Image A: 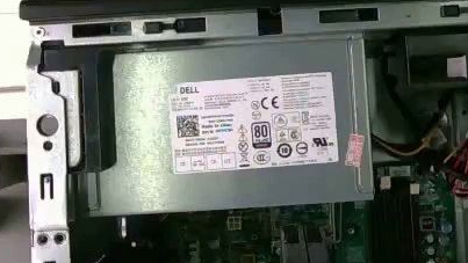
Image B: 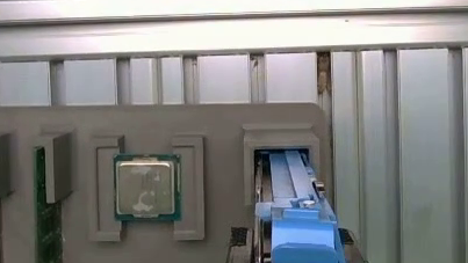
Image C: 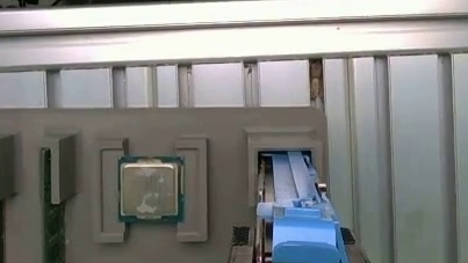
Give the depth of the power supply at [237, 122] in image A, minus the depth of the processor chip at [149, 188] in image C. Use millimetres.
-43

